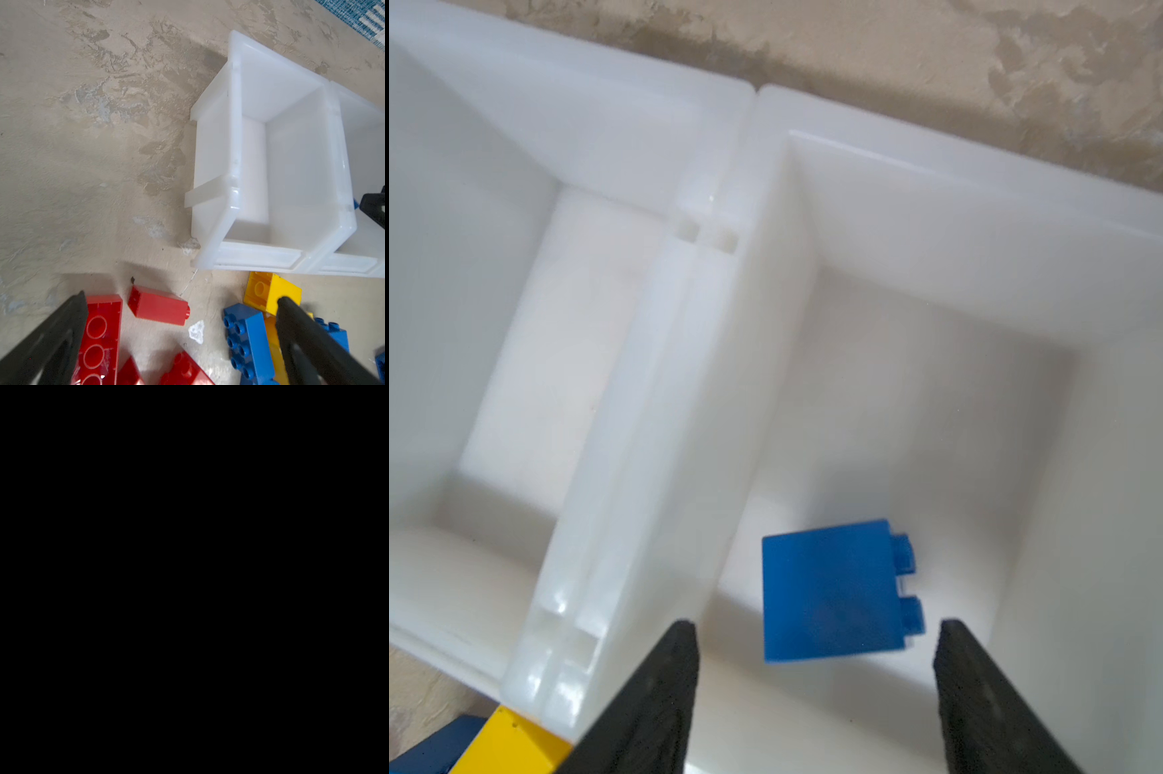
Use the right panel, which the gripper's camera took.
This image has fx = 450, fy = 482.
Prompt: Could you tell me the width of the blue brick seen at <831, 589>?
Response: Close to 4.0 centimeters.

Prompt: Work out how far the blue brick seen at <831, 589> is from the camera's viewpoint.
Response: 13.0 centimeters, roughly.

